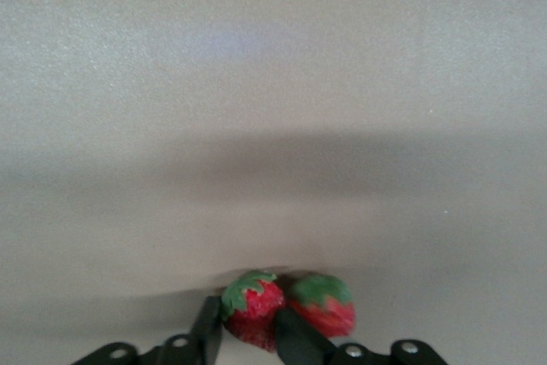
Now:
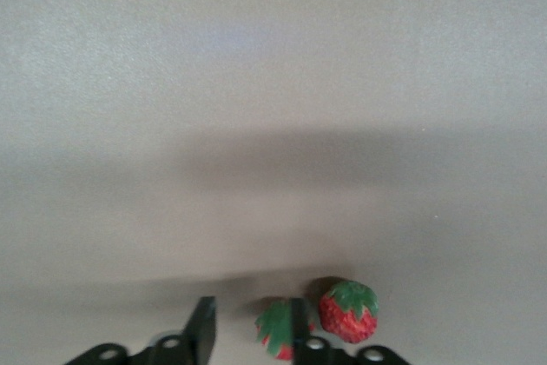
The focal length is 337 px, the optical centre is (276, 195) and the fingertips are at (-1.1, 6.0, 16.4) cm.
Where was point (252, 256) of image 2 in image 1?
[243, 262]
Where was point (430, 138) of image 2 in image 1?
[431, 143]
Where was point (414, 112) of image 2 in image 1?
[416, 117]
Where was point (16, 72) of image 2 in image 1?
out of view
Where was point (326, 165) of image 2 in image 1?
[320, 168]
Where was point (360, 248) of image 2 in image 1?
[358, 256]
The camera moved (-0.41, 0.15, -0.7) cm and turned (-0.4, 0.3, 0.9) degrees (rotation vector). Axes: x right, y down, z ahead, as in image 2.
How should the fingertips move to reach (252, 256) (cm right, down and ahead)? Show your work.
Match in image 1: (243, 262)
Lens distortion: small, but there's too little parallax to triangulate reliably
Depth ≈ 18.3 cm
Right of the camera = (x - centre x) × depth / focal length = (252 - 276) × 18.3 / 337 = -1.3 cm
Down from the camera = (y - centre y) × depth / focal length = (256 - 195) × 18.3 / 337 = 3.3 cm
Offset = (right, down, depth) - fingertips = (-1.3, 3.3, 18.3) - (-1.1, 6.0, 16.4) = (-0.2, -2.7, 1.9) cm
Would the fingertips close on that exact spot? no
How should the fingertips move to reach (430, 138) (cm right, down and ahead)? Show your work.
Match in image 1: (431, 143)
Lens distortion: small
With the camera's turn undone = (431, 143) rotated by (0.4, -0.3, -0.9) degrees = (428, 138)
Shift in x = 428 - 430 = -2 px, too small to triangulate
Depth ≈ 17.7 cm
Right of the camera = (x - centre x) × depth / focal length = (430 - 276) × 17.7 / 337 = 8.1 cm
Down from the camera = (y - centre y) × depth / focal length = (138 - 195) × 17.7 / 337 = -3.0 cm
Offset = (right, down, depth) - fingertips = (8.1, -3.0, 17.7) - (-1.1, 6.0, 16.4) = (9.2, -9.0, 1.3) cm
Would the fingertips close on that exact spot? no
